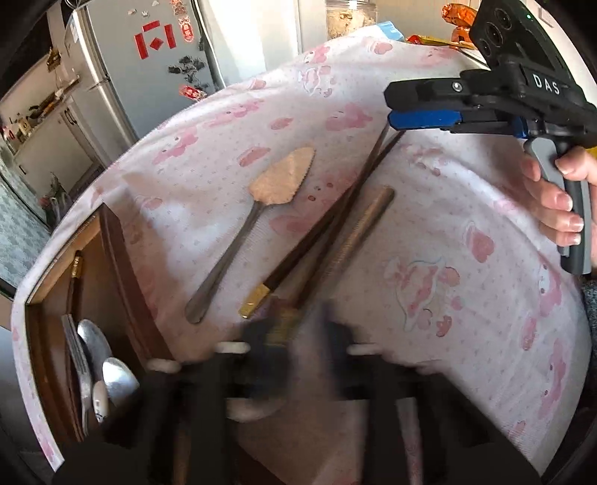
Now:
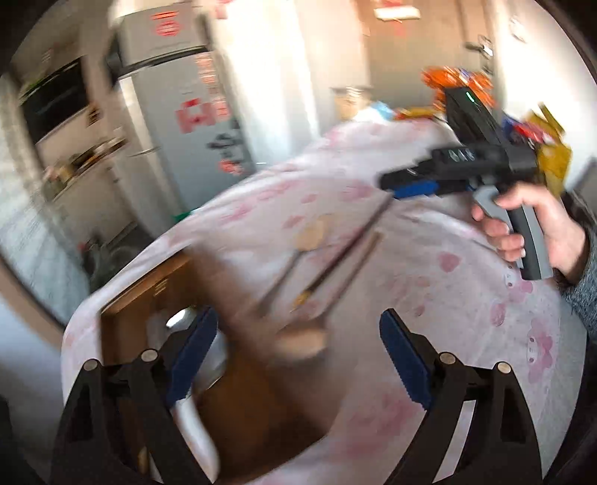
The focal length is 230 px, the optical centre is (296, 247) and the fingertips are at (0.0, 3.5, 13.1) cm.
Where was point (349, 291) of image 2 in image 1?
[342, 283]
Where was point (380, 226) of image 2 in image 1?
[388, 174]
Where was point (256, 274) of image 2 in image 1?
[193, 243]
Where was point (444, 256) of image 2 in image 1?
[476, 236]
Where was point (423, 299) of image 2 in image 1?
[450, 306]
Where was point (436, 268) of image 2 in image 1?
[468, 254]
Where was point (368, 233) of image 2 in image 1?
[370, 183]
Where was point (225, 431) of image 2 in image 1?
out of view
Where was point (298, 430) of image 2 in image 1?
out of view
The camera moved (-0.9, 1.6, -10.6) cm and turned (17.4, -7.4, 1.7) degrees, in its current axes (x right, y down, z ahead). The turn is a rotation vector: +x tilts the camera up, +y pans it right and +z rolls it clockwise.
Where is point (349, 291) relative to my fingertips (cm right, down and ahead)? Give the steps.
Same point in image 1: (342, 283)
Lens distortion: small
Without the rotation = (342, 283) rotated by (-17.4, 7.4, -1.7) degrees = (383, 362)
Disparity in y = 362 - 291 = 71 px
Pixels from centre = 362 - 247 = 115 px
Depth = (focal length · move down - pixels from centre · move ahead) / disparity = (230 · 1.6 - 115 · (-10.6)) / 71 = (368 - (-1219)) / 71 = 1587 / 71 = 22.4 cm
Right of the camera ≈ 5.3 cm
Down from the camera ≈ 4.4 cm
From the fingertips = (right, down, depth) - fingertips = (5.3, 4.4, 22.4) - (0.0, 3.5, 13.1) = (5.3, 0.9, 9.3) cm
Between the fingers? no
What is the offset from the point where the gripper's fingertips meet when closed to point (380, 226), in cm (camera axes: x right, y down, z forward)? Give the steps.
Same point in image 1: (388, 174)
Lens distortion: small
Without the rotation = (388, 174) rotated by (-17.4, 7.4, -1.7) degrees = (418, 241)
Disparity in x = 418 - 380 = 38 px
Pixels from centre = 418 - 296 = 122 px
Depth = (focal length · move right - pixels from centre · move ahead) / disparity = (230 · (-0.9) - 122 · (-10.6)) / 38 = (-207 - (-1293.2)) / 38 = 1086.2 / 38 = 28.6 cm
Right of the camera ≈ 11.0 cm
Down from the camera ≈ -2.7 cm
From the fingertips = (right, down, depth) - fingertips = (11.0, -2.7, 28.6) - (0.0, 3.5, 13.1) = (11.0, -6.2, 15.5) cm
Between the fingers? no
